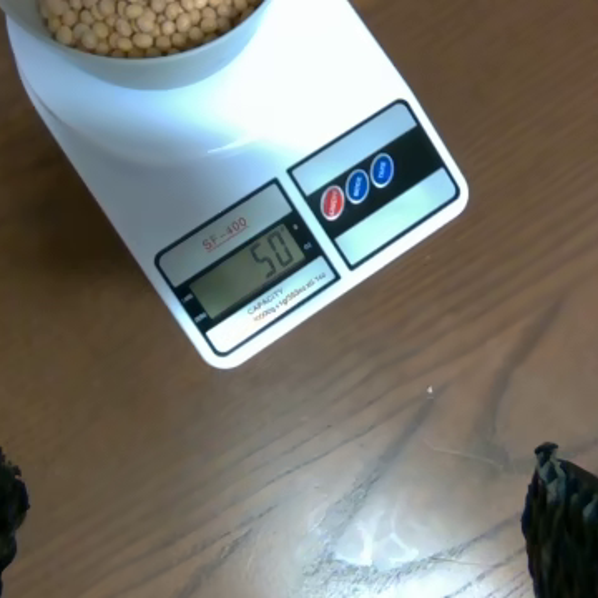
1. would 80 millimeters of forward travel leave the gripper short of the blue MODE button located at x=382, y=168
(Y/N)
Y
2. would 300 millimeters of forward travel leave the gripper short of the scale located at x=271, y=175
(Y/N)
N
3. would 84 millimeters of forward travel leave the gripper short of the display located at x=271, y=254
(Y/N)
Y
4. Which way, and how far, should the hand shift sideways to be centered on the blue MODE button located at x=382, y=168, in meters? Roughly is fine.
0.05 meters right
